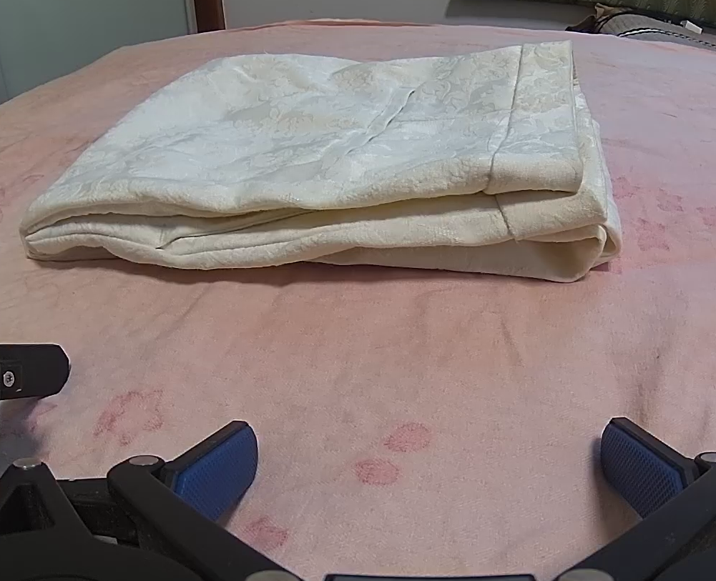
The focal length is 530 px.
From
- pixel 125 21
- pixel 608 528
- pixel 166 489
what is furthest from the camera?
pixel 125 21

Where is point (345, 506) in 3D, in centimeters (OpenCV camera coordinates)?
(-0.4, 5.6, 13.3)

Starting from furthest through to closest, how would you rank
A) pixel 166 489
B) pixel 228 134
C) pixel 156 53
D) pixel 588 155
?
pixel 156 53, pixel 228 134, pixel 588 155, pixel 166 489

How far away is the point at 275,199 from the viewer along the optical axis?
0.672ft

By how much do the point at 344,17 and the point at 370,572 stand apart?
158.9 centimetres

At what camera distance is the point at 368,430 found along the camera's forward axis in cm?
15.3

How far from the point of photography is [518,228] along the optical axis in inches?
7.36

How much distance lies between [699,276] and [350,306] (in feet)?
0.481

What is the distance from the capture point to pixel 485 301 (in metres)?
0.193

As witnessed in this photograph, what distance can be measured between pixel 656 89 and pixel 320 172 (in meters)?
0.383

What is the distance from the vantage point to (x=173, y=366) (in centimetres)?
18.3

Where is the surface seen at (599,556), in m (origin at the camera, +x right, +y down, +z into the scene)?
(0.030, 0.035, 0.058)

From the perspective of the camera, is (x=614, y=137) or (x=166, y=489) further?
(x=614, y=137)

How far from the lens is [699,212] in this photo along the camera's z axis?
24.2 centimetres

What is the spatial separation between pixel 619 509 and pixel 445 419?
5.7cm

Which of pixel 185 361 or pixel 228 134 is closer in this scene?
pixel 185 361

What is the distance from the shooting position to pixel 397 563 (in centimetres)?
11.8

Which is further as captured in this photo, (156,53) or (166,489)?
(156,53)

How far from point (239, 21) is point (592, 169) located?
1.640 meters

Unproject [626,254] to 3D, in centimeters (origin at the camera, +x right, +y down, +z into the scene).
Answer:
(11.6, -1.7, 21.1)

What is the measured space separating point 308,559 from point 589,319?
0.126 metres

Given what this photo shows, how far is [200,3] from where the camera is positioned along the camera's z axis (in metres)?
1.491

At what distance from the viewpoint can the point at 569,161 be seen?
0.600 feet
